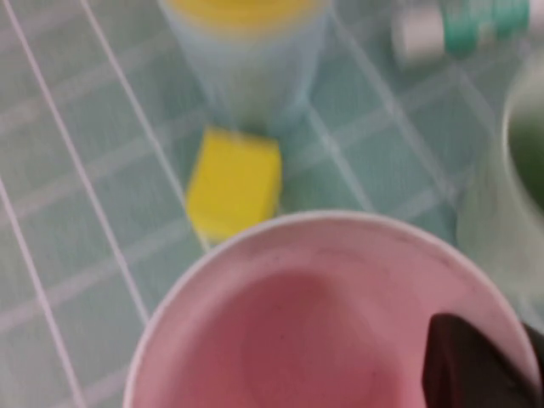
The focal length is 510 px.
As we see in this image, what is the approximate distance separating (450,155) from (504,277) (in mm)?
82

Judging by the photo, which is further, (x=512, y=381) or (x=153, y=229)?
(x=153, y=229)

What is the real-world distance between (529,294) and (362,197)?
0.09 m

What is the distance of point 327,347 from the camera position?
131mm

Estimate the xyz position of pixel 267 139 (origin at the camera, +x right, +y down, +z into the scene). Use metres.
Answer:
(0.001, -0.041, 0.292)

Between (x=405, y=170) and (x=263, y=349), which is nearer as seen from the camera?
(x=263, y=349)

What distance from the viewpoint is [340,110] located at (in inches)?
11.75

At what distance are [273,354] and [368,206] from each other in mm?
161

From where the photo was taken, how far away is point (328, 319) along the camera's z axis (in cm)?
13.0

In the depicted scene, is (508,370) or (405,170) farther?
(405,170)

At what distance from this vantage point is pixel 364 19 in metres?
0.32

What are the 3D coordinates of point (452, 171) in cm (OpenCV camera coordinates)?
(10.3, -2.2, 28.4)

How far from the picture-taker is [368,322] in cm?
12.9

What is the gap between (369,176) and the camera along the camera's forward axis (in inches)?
11.17

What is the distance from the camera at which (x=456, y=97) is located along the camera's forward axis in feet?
0.98

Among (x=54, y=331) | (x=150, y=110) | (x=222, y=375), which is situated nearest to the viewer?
(x=222, y=375)

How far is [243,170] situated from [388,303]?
0.13 m

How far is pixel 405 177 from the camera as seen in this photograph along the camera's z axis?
0.929 feet

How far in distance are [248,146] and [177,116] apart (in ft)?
0.25

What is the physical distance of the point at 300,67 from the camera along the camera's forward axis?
0.23 meters

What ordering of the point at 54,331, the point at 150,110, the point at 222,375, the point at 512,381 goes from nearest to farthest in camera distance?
the point at 512,381 < the point at 222,375 < the point at 54,331 < the point at 150,110

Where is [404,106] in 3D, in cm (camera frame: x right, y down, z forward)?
(8.0, -6.0, 29.8)

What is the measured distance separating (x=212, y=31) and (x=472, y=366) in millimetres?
152
